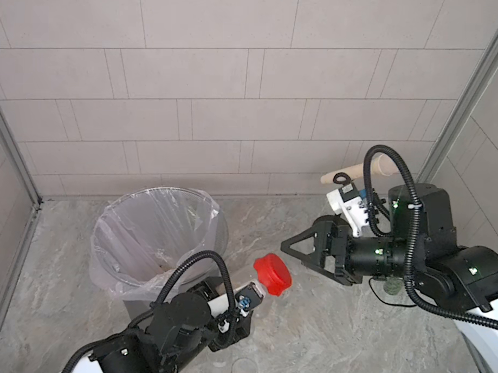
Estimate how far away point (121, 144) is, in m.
1.122
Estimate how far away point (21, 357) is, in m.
0.898
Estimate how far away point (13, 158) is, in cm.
111.0
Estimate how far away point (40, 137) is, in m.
1.100
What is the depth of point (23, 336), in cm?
92.9
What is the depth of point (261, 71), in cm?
96.1
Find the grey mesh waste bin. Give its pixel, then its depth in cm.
(140, 238), 89.5 cm
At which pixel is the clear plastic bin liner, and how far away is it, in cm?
(138, 238), 88.9 cm
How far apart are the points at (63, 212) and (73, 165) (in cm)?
14.3
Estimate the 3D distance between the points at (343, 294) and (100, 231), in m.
0.625
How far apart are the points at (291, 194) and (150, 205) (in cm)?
56.2
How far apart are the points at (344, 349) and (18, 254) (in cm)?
91.0
